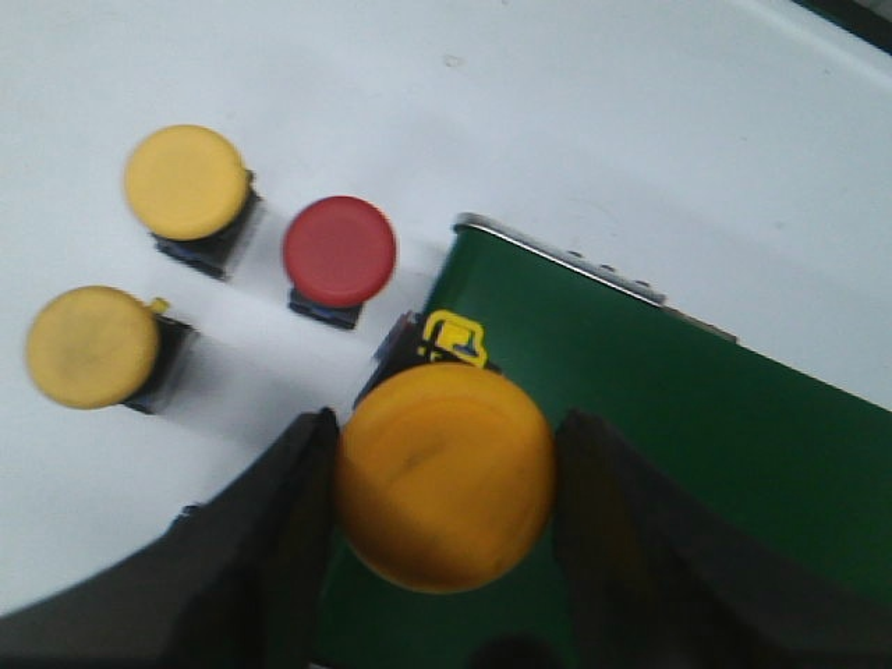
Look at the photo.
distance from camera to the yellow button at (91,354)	212 mm
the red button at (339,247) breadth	37 mm
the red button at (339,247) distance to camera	229 mm
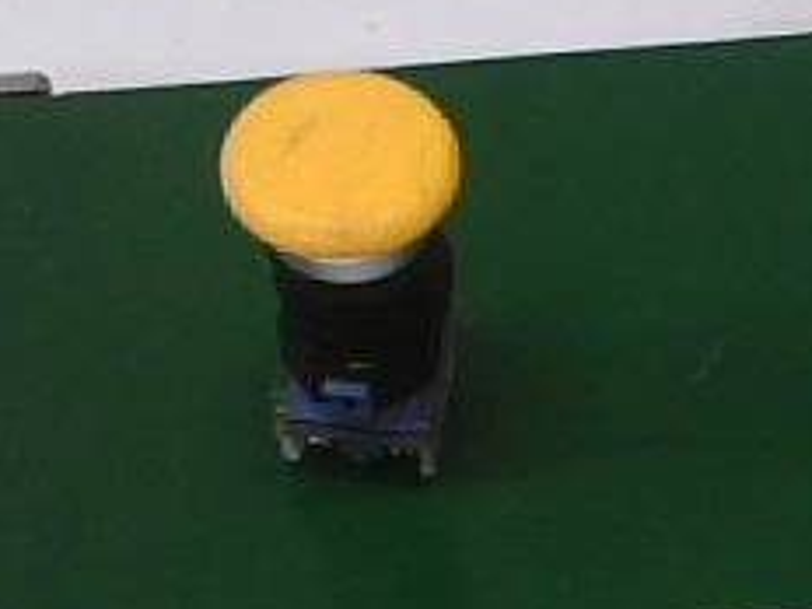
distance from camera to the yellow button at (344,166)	280 mm
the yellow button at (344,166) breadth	38 mm
